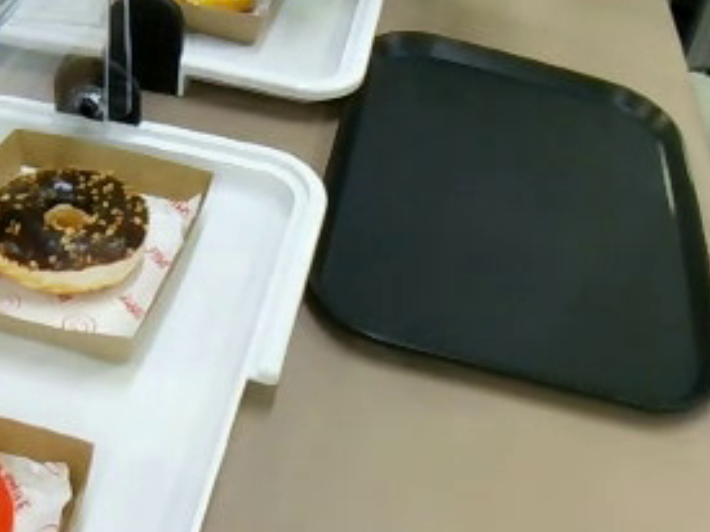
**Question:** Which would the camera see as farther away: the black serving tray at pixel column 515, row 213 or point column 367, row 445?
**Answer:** The black serving tray at pixel column 515, row 213.

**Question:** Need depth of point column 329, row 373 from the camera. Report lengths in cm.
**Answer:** Approx. 49.7 cm.

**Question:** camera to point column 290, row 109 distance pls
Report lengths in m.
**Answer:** Approx. 0.664 m.

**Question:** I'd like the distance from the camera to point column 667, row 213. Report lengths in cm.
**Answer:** Approx. 66.2 cm.

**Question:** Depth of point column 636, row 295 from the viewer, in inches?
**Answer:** Approx. 23.2 in.

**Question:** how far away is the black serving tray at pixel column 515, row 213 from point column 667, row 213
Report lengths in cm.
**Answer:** Approx. 12.7 cm.

